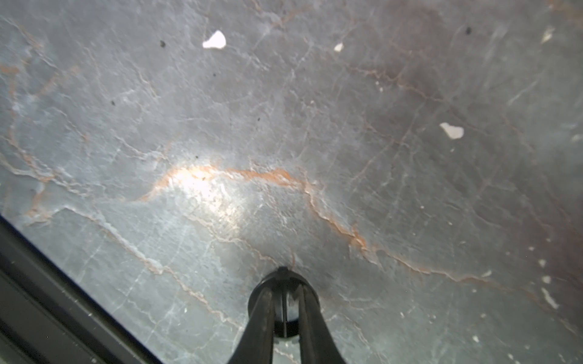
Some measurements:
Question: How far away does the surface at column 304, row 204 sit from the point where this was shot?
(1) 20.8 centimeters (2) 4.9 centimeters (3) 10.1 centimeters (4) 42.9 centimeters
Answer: 3

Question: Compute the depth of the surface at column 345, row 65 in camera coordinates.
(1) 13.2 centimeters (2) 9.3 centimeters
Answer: 2

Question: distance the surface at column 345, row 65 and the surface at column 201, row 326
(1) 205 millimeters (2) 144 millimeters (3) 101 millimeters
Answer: 2

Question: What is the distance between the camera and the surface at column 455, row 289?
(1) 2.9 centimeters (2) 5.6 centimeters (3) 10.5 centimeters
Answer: 3

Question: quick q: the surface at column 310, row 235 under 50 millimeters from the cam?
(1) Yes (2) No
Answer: 2

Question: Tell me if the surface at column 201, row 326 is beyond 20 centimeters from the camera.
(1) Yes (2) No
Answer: 2

